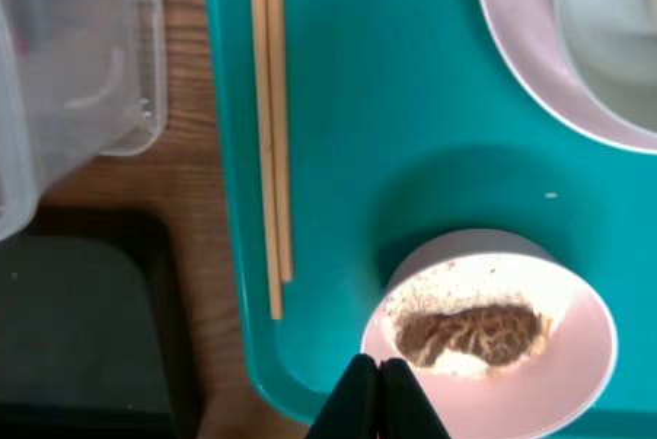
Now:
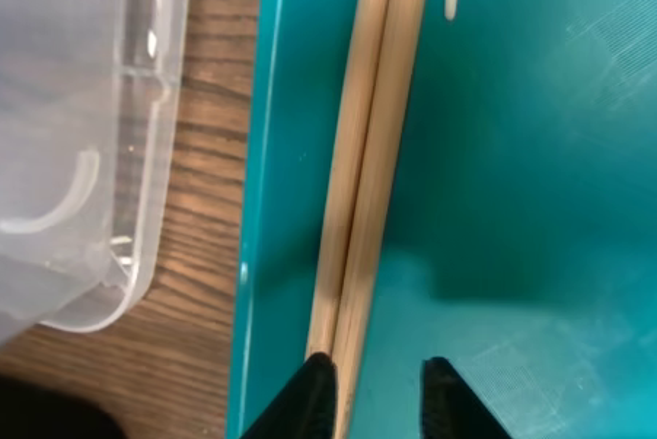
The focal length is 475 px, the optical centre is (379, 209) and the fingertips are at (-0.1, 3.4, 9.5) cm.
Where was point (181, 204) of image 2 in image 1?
[174, 74]
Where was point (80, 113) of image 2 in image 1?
[109, 28]
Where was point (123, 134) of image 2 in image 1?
[136, 38]
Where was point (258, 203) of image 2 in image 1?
[221, 59]
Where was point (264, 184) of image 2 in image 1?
[222, 50]
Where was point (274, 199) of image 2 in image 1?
[228, 56]
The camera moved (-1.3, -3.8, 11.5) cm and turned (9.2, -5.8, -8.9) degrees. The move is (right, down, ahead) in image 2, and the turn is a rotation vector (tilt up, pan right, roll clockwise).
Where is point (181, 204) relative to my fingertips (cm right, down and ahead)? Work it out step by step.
Match in image 1: (174, 74)
Lens distortion: small
Without the rotation = (174, 74) rotated by (-9.2, 5.8, 8.9) degrees = (251, 132)
Shift in y = 132 - 204 = -72 px
Pixels from centre = 132 - 209 = -77 px
Depth = (focal length * move down - pixels from centre * move ahead) / shift = (475 * (-3.8) - (-77) * 11.5) / (-72) = (-1805 - (-885.5)) / (-72) = -919.5 / (-72) = 12.8 cm
Right of the camera = (x - centre x) * depth / focal length = (181 - 379) * 12.8 / 475 = -5.3 cm
Down from the camera = (y - centre y) * depth / focal length = (204 - 209) * 12.8 / 475 = -0.1 cm
Offset = (right, down, depth) - fingertips = (-5.3, -0.1, 12.8) - (-0.1, 3.4, 9.5) = (-5.2, -3.5, 3.3) cm
Between the fingers? no
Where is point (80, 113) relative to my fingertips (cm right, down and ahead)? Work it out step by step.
Match in image 1: (109, 28)
Lens distortion: small
Without the rotation = (109, 28) rotated by (-9.2, 5.8, 8.9) degrees = (203, 85)
Shift in x = 203 - 80 = 123 px
Pixels from centre = 203 - 379 = -176 px
Depth = (focal length * move right - pixels from centre * move ahead) / shift = (475 * (-1.3) - (-176) * 11.5) / 123 = (-617.5 - (-2024)) / 123 = 1406.5 / 123 = 11.4 cm
Right of the camera = (x - centre x) * depth / focal length = (80 - 379) * 11.4 / 475 = -7.2 cm
Down from the camera = (y - centre y) * depth / focal length = (113 - 209) * 11.4 / 475 = -2.3 cm
Offset = (right, down, depth) - fingertips = (-7.2, -2.3, 11.4) - (-0.1, 3.4, 9.5) = (-7.1, -5.7, 1.9) cm
Between the fingers? no
